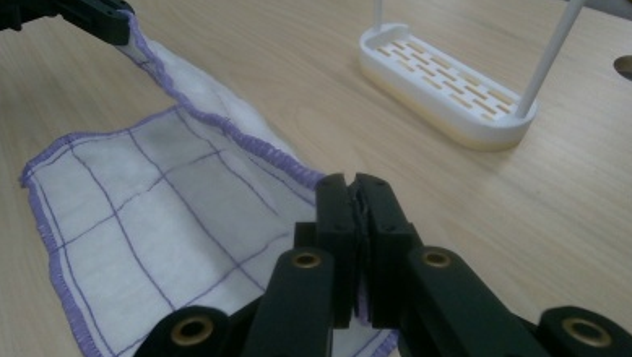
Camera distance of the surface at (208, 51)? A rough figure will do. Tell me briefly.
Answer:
Looking through the camera, the surface at (208, 51) is about 0.37 metres away.
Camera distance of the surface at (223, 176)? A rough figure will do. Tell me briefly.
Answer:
Looking through the camera, the surface at (223, 176) is about 0.26 metres away.
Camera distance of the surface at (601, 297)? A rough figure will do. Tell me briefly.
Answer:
Looking through the camera, the surface at (601, 297) is about 0.19 metres away.
